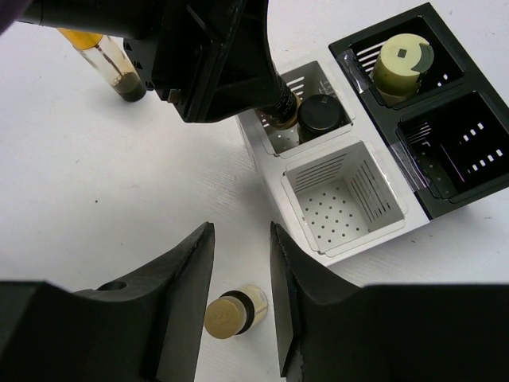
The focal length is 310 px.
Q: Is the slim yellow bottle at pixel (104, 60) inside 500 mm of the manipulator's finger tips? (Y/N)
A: Y
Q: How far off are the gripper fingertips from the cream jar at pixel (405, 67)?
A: 9.3 in.
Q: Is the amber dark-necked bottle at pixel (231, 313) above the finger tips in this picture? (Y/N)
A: N.
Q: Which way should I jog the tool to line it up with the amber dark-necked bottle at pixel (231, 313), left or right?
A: I'd say left.
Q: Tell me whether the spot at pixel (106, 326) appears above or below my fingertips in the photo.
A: In the photo, the spot at pixel (106, 326) is below the fingertips.
